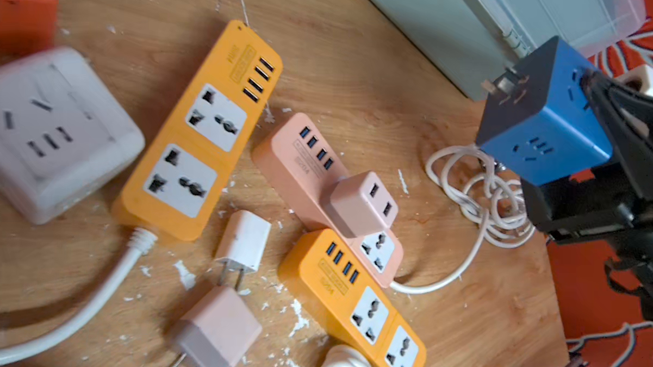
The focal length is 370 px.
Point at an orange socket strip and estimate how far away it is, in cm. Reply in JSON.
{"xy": [323, 274], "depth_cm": 28.4}
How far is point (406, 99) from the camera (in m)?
0.443
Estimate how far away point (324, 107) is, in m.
0.353
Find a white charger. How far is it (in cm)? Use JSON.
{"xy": [48, 134], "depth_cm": 16.2}
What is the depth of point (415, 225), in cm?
41.7
